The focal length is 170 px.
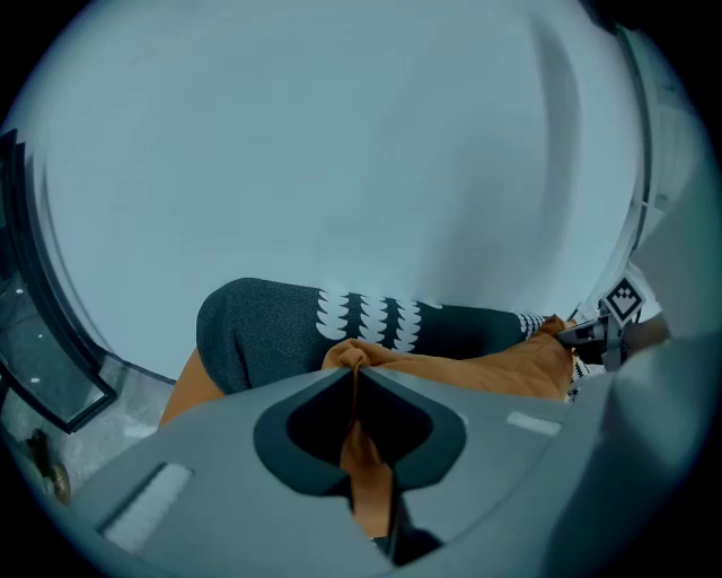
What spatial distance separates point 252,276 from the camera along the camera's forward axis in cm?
24.8

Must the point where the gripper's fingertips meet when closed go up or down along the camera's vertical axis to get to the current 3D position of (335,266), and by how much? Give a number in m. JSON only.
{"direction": "up", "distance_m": 0.087}

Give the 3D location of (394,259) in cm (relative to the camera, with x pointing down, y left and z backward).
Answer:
(-4.8, -6.0, -27.9)

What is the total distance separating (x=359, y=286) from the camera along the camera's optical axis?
295mm

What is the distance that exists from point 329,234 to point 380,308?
152 mm

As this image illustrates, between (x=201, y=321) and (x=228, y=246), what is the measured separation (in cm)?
13.5

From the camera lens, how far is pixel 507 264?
33.6cm

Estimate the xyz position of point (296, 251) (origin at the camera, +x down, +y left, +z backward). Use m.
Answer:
(-0.055, 0.093, -0.243)

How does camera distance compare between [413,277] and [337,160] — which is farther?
[413,277]

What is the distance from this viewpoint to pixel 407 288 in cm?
31.8

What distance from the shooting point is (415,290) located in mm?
324

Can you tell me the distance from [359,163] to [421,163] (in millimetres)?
89

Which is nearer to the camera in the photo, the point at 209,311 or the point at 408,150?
the point at 408,150

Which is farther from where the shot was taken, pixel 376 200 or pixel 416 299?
pixel 416 299

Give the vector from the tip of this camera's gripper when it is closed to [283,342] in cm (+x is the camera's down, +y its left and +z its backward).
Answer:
(2.9, 12.0, -12.8)

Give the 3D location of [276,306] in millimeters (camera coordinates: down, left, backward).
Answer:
(29, 124, -245)

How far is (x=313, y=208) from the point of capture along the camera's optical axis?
0.703 ft

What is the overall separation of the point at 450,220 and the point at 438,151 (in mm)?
112

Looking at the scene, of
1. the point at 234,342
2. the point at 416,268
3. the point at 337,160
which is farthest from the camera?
the point at 416,268

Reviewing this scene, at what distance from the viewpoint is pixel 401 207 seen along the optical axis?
23.3cm

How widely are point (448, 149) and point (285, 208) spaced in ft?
0.817

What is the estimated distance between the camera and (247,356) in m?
0.224

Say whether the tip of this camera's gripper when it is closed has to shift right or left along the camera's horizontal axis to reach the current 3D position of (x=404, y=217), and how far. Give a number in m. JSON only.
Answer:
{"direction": "right", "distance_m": 0.062}

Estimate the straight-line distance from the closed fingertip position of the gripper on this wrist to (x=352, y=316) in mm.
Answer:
162

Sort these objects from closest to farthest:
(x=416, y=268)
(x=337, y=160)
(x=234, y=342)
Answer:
(x=337, y=160), (x=234, y=342), (x=416, y=268)

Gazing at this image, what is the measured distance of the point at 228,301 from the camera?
0.755 feet

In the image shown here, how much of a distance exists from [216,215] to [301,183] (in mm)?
132
